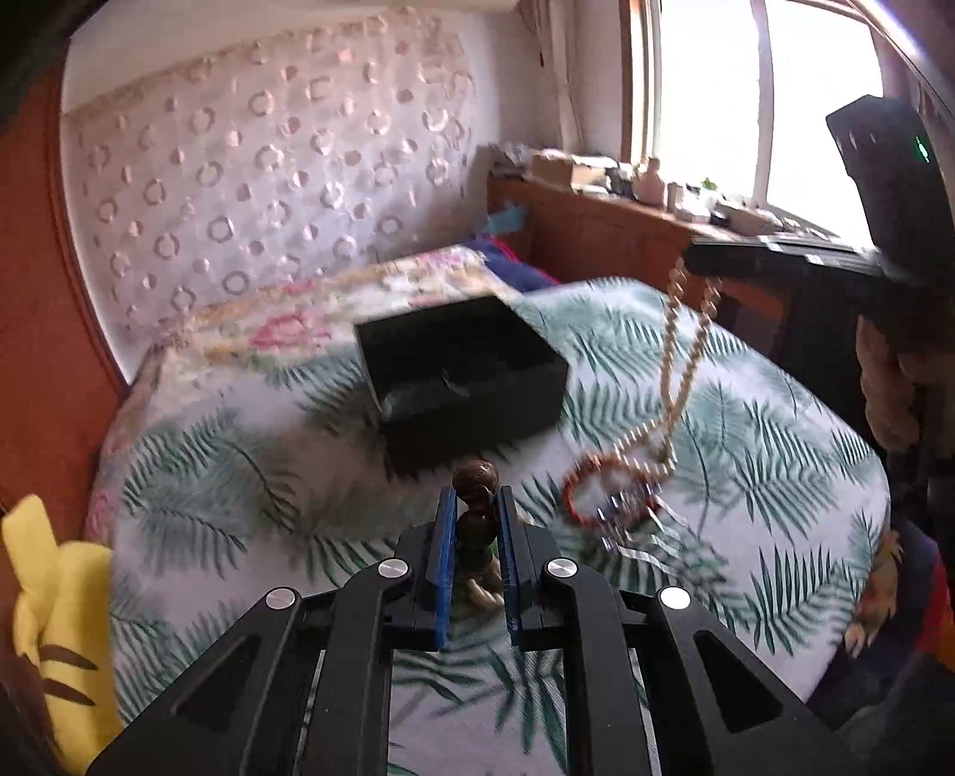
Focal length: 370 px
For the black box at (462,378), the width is 14.4 cm.
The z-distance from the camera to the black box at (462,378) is 30.9 cm.
